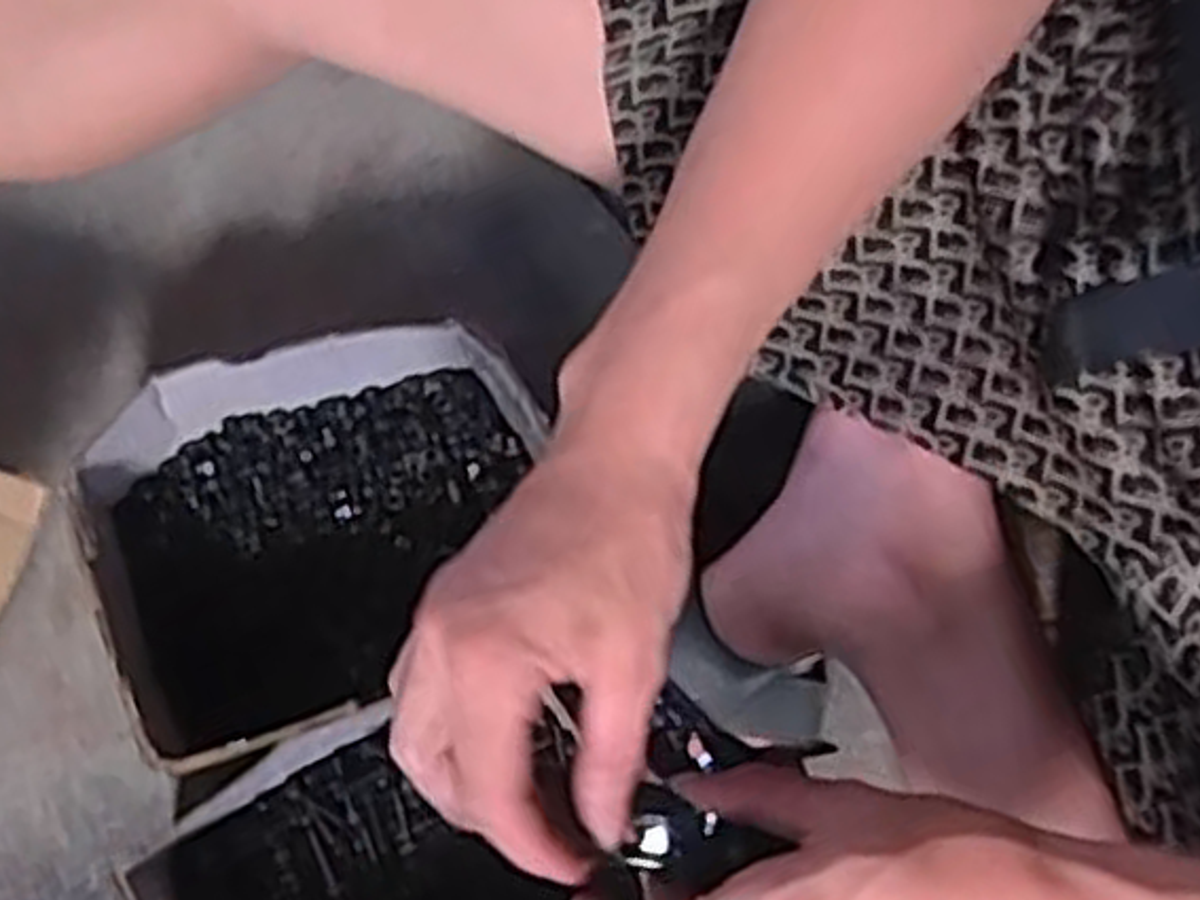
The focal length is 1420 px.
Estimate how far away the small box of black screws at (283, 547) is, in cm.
65.4
